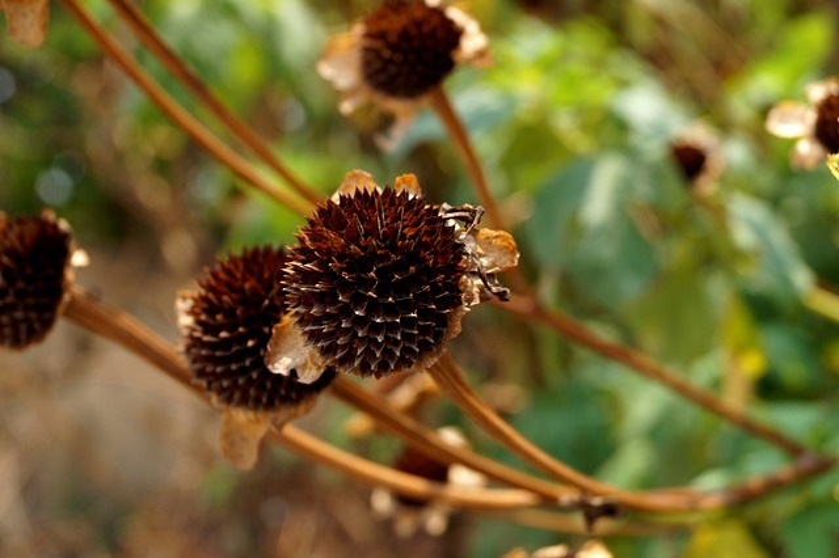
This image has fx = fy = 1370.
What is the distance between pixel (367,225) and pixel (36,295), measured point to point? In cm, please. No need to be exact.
approx 5 cm

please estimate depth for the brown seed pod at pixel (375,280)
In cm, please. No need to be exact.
Roughly 13 cm from the viewpoint.

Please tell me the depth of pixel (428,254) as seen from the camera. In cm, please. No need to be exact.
About 13 cm from the camera.

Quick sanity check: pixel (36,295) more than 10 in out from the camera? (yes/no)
No

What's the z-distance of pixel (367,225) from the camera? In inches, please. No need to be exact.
Looks like 5 in.

